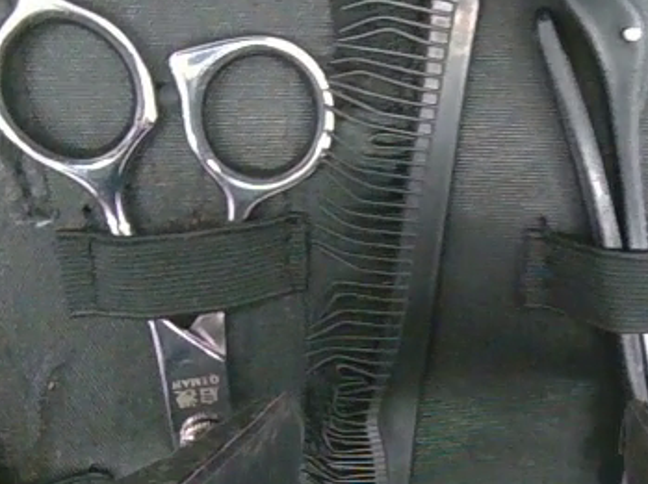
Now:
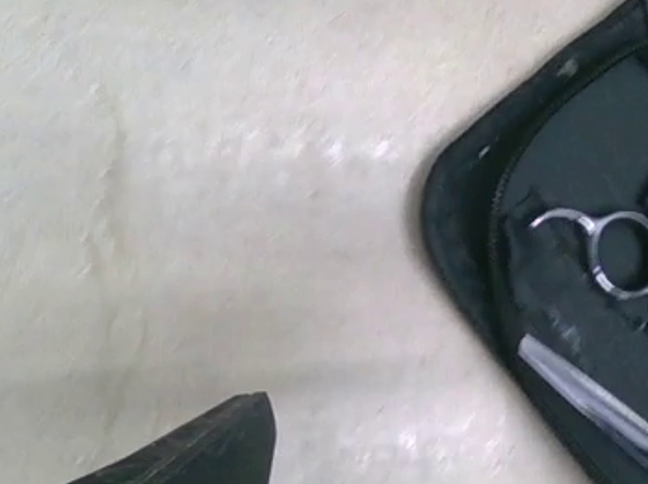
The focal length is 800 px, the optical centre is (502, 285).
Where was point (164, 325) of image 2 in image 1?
out of view
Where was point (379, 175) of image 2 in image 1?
out of view
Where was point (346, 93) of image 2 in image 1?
out of view
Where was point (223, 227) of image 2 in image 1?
out of view
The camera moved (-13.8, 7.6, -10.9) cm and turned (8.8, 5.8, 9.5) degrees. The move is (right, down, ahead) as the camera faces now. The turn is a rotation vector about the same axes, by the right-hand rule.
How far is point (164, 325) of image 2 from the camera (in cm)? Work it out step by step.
Same point in image 1: out of view, so can't triangulate
Depth ≈ 18.1 cm
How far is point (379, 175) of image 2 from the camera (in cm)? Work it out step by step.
Same point in image 1: out of view, so can't triangulate
Depth ≈ 20.1 cm
